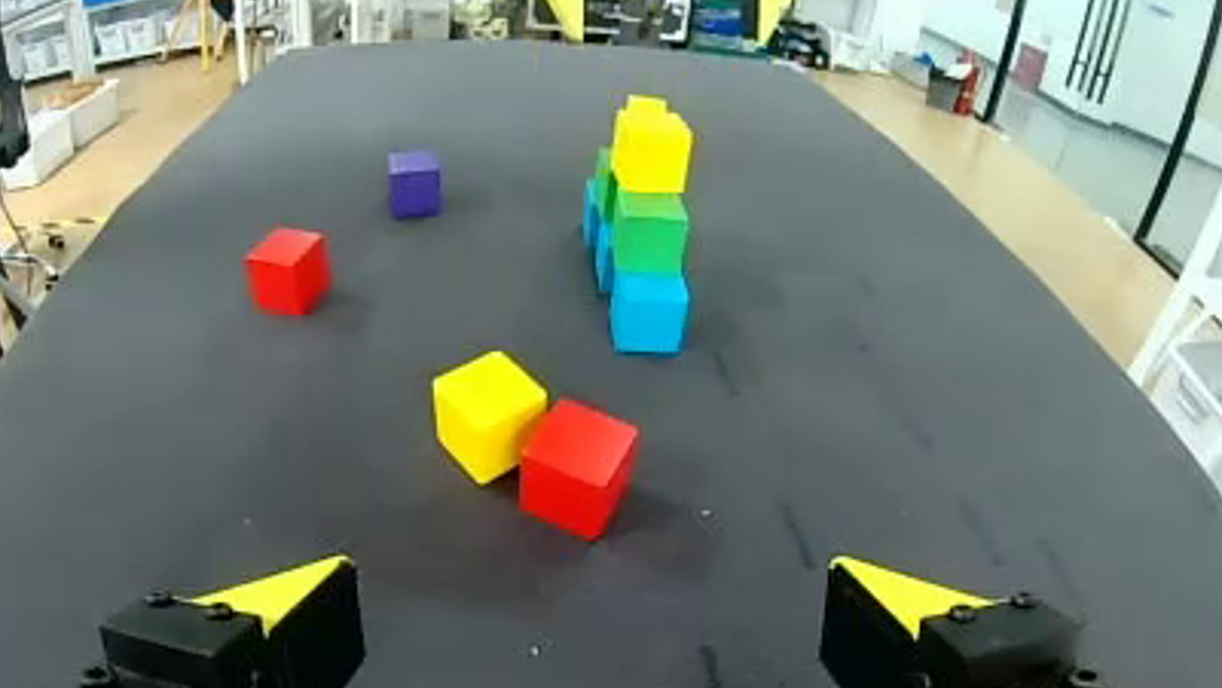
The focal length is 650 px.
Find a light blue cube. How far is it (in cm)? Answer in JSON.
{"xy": [652, 301], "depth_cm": 28.1}
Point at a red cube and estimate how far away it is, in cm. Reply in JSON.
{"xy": [578, 454], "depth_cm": 20.4}
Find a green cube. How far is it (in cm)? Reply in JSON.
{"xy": [652, 224], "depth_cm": 27.7}
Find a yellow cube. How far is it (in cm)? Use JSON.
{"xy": [490, 402], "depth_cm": 21.6}
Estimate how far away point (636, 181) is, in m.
0.290
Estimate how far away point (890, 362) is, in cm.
31.3
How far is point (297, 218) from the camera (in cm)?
36.0
